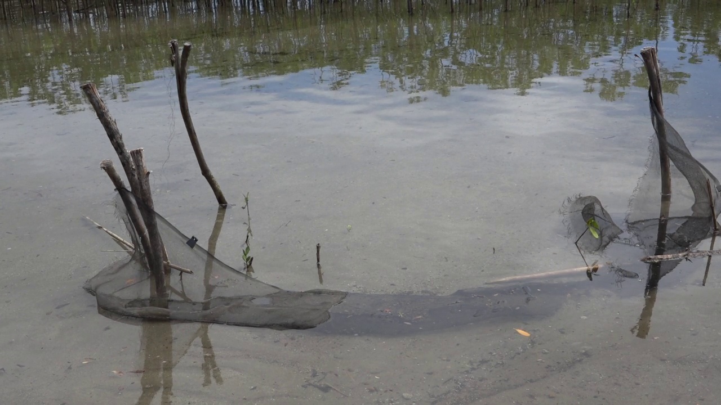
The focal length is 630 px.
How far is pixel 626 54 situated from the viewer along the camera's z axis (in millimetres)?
7688

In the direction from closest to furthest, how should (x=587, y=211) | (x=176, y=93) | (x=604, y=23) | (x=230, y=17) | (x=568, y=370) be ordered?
(x=568, y=370) < (x=587, y=211) < (x=176, y=93) < (x=604, y=23) < (x=230, y=17)

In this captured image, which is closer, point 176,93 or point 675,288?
point 675,288

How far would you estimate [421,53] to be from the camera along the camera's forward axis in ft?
28.2

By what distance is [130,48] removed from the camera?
33.8 feet

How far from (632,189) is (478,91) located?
2.71 m

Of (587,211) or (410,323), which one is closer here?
(410,323)

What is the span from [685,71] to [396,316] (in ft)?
17.6

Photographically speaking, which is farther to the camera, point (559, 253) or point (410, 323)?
point (559, 253)

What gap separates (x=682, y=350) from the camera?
2.54 m

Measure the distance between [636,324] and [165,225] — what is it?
2.20 meters

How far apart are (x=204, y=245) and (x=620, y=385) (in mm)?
2370

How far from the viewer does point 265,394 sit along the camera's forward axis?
2.43 metres

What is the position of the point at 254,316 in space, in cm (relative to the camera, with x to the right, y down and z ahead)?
(-48, 52, 284)

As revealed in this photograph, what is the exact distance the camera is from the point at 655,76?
3352 millimetres

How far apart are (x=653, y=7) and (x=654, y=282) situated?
9876 mm

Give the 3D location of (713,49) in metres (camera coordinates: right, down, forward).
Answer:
(4.28, -1.86, 7.61)

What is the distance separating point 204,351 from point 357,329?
67 centimetres

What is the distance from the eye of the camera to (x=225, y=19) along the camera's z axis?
1327 centimetres

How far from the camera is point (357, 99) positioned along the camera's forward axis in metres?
6.46

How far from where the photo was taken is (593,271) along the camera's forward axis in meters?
3.13

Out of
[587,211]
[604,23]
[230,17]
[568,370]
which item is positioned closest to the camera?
[568,370]

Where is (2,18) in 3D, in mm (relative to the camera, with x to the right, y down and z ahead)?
(-8399, -4315, 14711)
